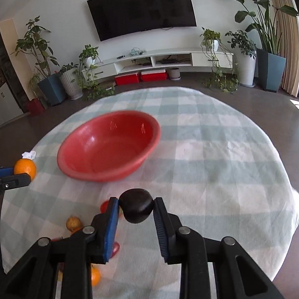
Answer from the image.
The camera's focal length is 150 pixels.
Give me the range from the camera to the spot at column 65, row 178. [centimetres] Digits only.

28.5

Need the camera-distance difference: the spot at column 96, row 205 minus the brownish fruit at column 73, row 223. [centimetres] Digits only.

4.4

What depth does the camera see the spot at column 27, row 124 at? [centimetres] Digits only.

205.0

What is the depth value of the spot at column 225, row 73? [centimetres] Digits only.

163.3

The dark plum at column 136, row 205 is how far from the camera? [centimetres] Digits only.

10.9

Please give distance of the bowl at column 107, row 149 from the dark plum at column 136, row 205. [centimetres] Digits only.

23.3

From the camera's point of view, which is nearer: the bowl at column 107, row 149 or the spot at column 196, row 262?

spot at column 196, row 262

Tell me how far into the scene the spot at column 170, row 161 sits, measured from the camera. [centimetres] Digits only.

27.3

